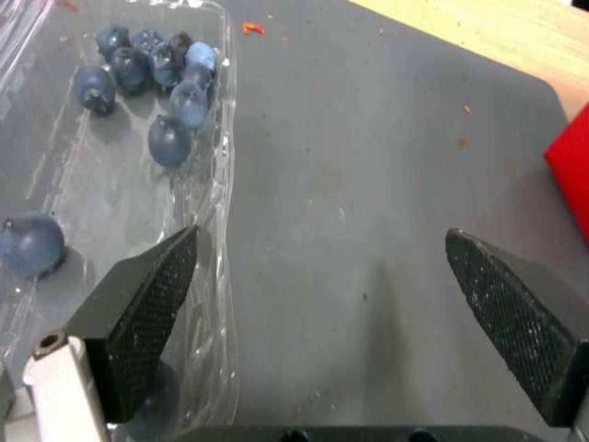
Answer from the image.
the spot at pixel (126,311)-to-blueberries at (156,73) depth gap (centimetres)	10.0
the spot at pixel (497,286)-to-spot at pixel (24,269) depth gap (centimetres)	2.7
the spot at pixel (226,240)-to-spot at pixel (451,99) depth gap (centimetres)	10.0
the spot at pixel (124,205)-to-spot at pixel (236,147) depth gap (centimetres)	3.2
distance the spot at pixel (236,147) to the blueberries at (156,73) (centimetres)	5.7
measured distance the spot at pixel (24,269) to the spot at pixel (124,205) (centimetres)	4.2
